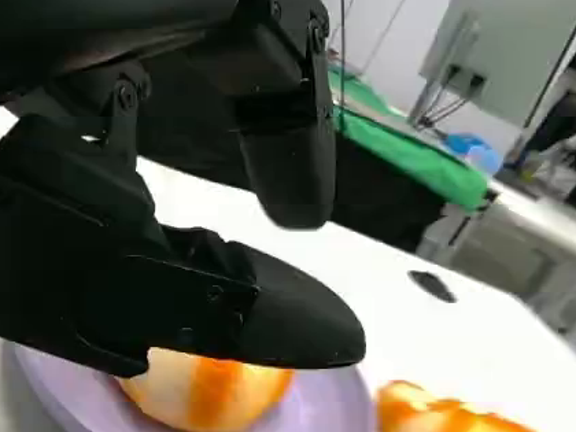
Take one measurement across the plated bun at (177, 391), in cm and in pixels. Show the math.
Real size ≈ 7.4 cm
Edge pixels: (118, 382), (274, 407)
Size in pixels = √((274 − 118)² + (407 − 382)²) = 158 px
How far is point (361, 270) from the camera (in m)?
0.546
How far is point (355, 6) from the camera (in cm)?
212.7
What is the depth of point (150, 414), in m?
0.236
